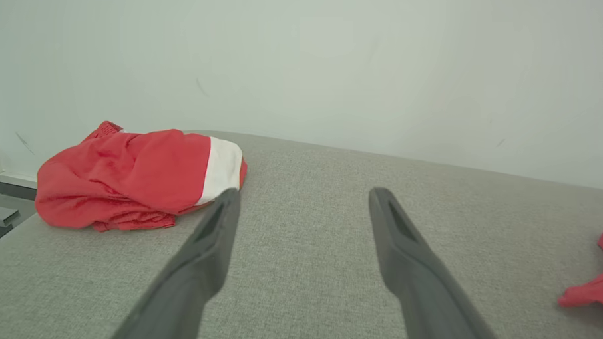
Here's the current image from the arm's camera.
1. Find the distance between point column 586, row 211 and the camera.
~36.5 cm
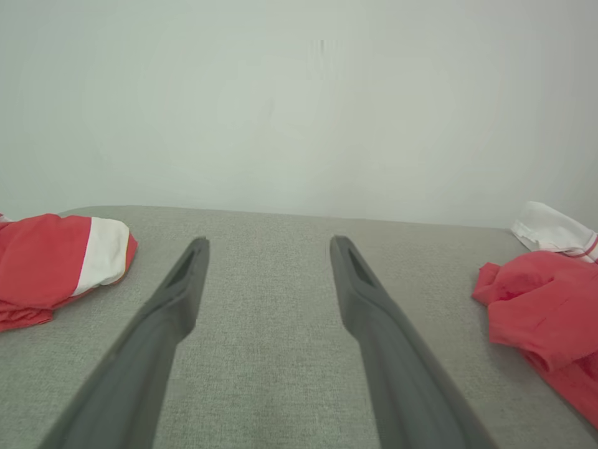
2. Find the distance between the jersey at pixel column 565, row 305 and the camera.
~24.9 cm
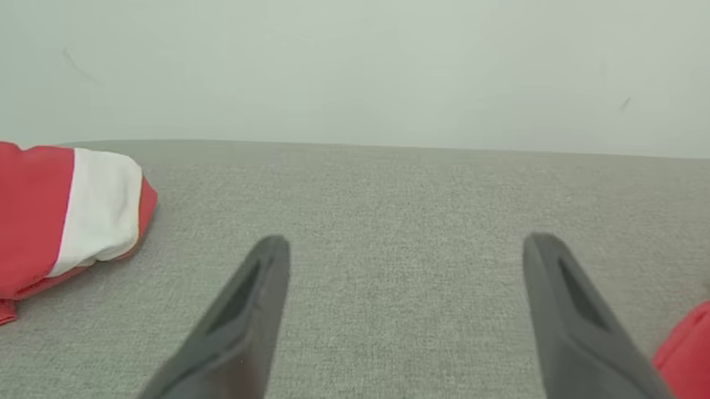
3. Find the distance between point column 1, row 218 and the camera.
~29.6 cm
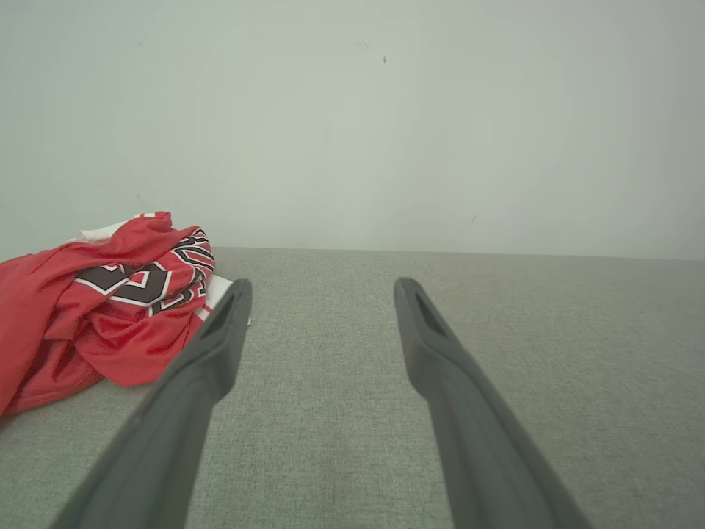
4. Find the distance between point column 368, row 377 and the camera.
~26.5 cm
